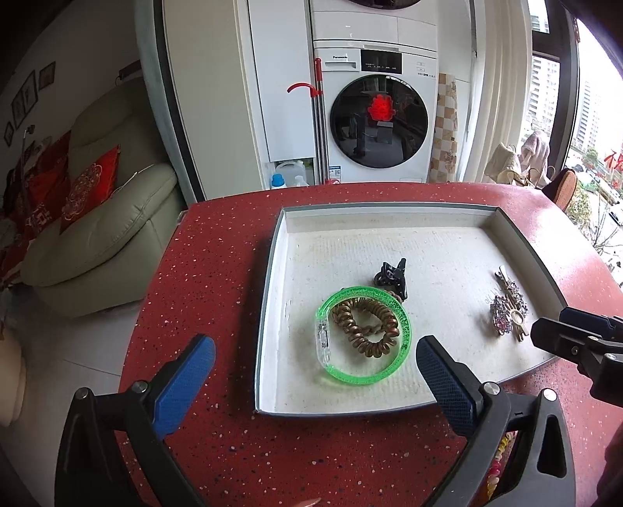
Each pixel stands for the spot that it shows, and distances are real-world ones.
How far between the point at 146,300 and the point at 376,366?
0.25 meters

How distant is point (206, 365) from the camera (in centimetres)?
9.6

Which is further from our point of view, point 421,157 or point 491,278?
point 421,157

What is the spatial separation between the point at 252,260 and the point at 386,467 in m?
0.23

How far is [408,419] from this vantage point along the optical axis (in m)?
0.14

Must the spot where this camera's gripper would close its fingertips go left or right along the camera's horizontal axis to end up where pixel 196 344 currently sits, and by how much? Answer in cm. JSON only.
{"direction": "left", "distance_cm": 5.2}

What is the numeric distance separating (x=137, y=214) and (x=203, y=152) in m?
0.35

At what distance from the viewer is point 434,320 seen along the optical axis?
0.18 meters

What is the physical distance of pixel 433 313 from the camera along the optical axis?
18.9 cm

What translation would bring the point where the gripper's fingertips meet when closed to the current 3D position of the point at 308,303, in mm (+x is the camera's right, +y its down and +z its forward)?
(-4, -2, 80)

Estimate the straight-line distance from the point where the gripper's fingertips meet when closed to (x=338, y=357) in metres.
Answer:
0.06

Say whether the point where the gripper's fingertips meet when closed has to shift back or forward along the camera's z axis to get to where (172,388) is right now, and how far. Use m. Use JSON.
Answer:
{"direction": "back", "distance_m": 0.064}

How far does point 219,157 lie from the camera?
30.83 inches

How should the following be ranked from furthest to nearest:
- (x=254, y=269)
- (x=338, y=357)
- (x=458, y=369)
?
(x=254, y=269)
(x=338, y=357)
(x=458, y=369)

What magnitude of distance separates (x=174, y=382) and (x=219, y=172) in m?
0.92

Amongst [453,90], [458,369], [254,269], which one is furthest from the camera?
[453,90]

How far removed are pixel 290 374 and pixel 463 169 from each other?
144.6cm

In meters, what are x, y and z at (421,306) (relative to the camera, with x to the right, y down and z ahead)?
(0.095, 0.035, 0.196)

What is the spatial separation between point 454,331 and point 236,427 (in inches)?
7.46

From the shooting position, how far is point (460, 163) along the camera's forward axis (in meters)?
1.16

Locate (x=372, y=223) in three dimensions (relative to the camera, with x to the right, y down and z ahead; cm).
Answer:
(6.8, -5.0, 27.1)

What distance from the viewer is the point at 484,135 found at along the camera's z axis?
0.83 meters

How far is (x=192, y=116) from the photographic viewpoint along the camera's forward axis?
650 millimetres

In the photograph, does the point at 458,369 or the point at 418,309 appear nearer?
the point at 458,369

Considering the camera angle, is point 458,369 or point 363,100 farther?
point 363,100

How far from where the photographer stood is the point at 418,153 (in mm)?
1077

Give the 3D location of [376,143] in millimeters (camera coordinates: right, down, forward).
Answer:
(306, -601, 1040)
